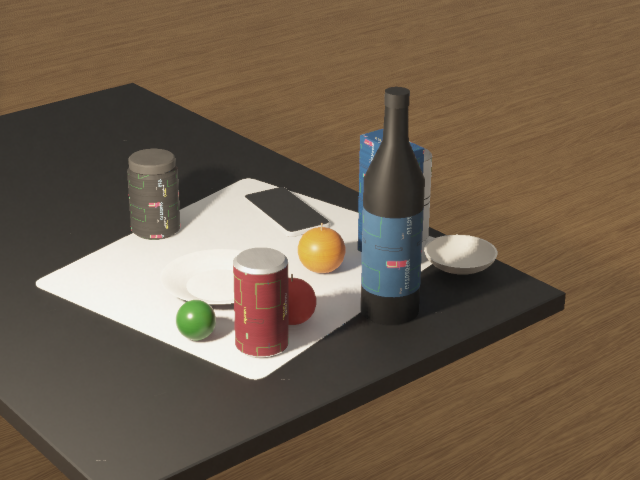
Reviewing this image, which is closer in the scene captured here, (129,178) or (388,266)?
(388,266)

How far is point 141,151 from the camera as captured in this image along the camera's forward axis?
1.850 meters

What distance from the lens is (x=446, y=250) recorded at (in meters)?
1.817

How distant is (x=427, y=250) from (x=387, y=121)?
0.959ft

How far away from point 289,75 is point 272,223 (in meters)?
2.761

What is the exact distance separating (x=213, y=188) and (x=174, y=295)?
0.382 meters

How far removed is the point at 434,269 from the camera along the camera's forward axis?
1.785 meters

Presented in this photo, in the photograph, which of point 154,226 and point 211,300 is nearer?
point 211,300

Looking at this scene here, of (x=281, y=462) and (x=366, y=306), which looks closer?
(x=366, y=306)

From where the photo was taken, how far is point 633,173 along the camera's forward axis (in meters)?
3.842

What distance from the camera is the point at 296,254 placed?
1.820 m

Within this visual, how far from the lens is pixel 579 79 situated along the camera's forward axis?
458.8 cm

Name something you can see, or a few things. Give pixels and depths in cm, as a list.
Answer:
- phone (285, 211): 192.8 cm
- jar (153, 194): 181.9 cm

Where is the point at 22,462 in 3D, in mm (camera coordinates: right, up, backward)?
(-586, -438, -2545)

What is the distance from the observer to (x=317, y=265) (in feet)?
5.715

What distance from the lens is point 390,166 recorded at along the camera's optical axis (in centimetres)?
156.3

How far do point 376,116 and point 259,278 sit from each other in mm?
2779

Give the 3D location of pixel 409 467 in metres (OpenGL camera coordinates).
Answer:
(0.176, -0.447, -2.538)
